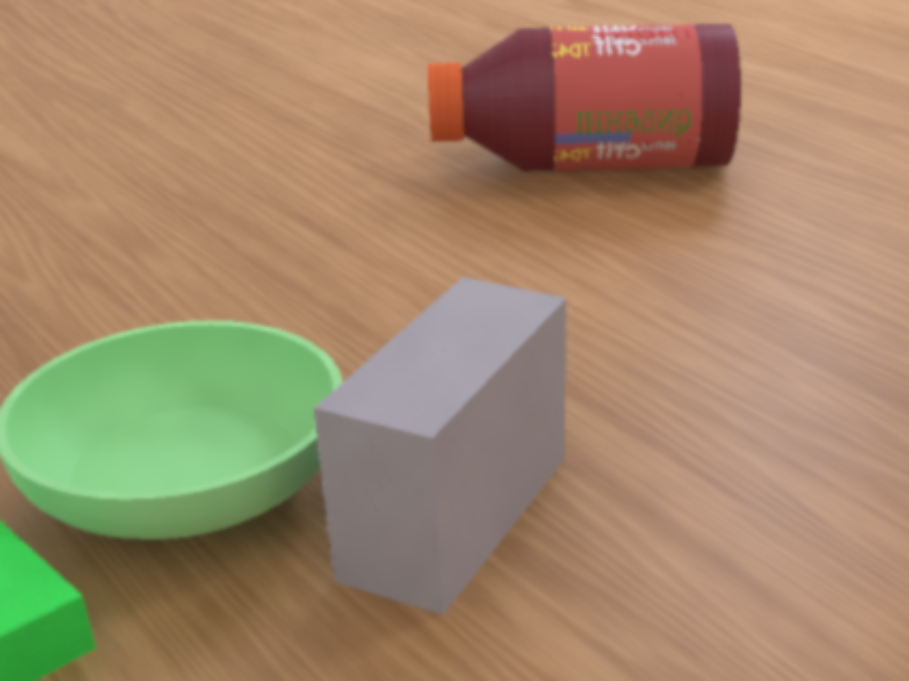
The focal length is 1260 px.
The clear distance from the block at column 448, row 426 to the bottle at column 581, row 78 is 174 mm.
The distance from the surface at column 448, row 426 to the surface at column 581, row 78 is 251 mm.
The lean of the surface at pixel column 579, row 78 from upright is 34 deg.
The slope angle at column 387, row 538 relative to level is 90 deg.
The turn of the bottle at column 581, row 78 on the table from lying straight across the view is 0 deg.
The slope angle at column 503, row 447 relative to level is 90 deg.
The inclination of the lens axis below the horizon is 29 deg.
